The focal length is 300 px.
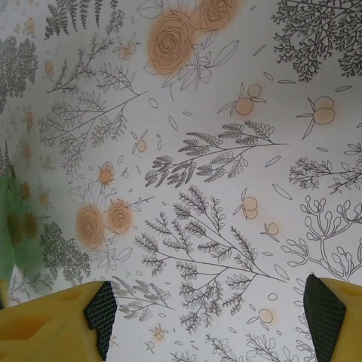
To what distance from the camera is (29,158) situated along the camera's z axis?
13.20 inches

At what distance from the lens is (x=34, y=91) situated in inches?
12.63

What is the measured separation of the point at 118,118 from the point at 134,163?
4.0 cm

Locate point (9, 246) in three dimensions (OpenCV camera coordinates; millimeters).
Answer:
(-198, 76, 359)

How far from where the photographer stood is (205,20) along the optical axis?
0.192 m

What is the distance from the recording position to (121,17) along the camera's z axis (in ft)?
0.783

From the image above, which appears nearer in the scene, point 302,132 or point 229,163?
point 302,132

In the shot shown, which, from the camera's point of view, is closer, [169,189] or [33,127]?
[169,189]

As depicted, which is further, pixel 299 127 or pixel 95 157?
pixel 95 157

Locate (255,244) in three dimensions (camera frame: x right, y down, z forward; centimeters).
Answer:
(4.6, 3.9, 17.9)

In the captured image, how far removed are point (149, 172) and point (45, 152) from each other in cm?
14.6

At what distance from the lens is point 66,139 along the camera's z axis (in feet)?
0.955

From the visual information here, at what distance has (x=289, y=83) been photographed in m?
0.161

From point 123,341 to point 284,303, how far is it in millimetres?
155

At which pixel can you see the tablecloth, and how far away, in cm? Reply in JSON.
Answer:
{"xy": [265, 150], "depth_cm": 17.2}

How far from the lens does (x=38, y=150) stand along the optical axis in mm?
324

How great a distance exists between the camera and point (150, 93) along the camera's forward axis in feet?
0.735

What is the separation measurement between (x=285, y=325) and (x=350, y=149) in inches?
4.26
